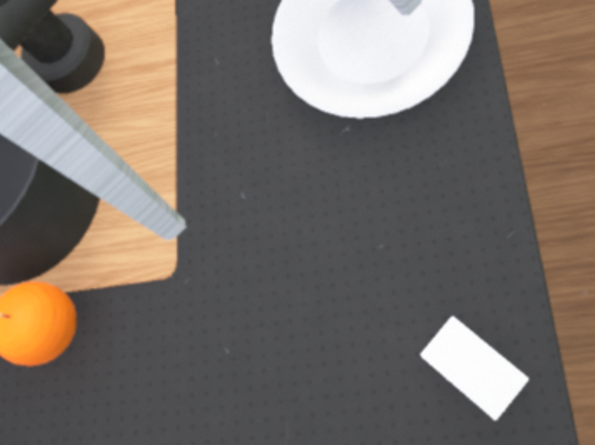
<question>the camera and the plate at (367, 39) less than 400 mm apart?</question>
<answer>nope</answer>
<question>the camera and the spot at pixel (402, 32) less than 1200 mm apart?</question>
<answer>yep</answer>
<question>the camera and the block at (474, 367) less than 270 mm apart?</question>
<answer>nope</answer>
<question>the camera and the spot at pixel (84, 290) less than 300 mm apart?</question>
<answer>nope</answer>
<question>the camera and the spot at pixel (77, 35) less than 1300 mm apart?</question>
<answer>yep</answer>
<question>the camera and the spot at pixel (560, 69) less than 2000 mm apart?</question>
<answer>yep</answer>
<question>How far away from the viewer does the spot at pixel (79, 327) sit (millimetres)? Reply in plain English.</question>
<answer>It's roughly 596 mm from the lens.</answer>
